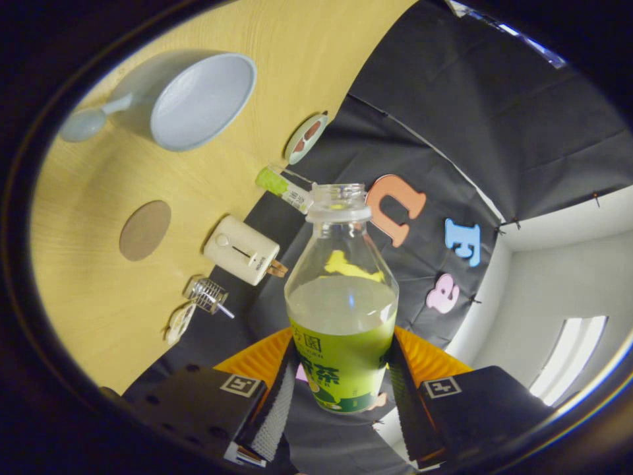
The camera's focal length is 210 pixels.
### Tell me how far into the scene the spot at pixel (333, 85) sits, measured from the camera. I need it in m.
0.494 m.

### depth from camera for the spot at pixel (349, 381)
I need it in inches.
3.8 in from the camera.

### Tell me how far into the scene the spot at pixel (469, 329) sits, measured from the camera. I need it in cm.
About 122.3 cm.

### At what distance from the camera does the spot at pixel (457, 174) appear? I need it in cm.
The depth is 93.4 cm.

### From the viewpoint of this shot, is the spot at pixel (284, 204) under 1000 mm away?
yes

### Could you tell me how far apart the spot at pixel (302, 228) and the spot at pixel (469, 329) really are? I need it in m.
Looks like 1.612 m.

